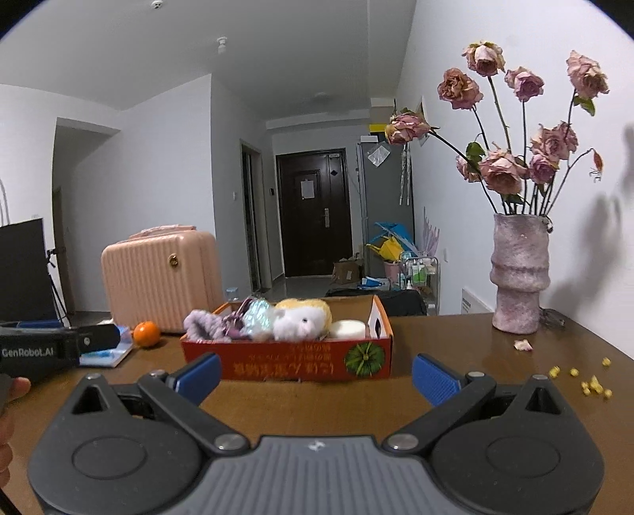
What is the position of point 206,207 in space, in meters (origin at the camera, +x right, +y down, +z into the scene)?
(-1.104, -0.779, 2.702)

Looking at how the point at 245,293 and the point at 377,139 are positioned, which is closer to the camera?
the point at 377,139

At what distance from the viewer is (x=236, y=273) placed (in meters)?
3.265

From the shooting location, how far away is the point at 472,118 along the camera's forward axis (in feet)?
3.391

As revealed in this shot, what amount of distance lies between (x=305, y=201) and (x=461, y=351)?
4527 mm

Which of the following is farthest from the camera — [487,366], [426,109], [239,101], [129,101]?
[239,101]

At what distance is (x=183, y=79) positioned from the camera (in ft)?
7.688

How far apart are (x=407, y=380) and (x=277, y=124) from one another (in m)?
4.684

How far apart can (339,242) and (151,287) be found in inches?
169.85

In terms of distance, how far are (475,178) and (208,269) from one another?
2.049 ft

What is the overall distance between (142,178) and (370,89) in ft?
9.316

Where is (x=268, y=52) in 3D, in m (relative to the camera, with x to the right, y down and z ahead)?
(-0.476, -2.242, 2.145)

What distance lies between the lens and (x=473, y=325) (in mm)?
569

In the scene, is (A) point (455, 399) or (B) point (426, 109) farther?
(B) point (426, 109)

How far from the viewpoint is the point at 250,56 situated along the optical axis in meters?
2.174

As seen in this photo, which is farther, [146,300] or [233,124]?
[233,124]

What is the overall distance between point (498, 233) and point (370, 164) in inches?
102.35

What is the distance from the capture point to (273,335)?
15.85 inches

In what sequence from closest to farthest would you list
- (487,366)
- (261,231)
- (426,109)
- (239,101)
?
(487,366) → (426,109) → (239,101) → (261,231)

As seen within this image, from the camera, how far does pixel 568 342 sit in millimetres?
410

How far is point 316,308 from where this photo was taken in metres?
0.426

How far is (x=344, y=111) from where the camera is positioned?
12.972ft

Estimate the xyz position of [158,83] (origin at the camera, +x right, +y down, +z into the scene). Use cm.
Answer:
(-170.9, -217.0, 225.1)
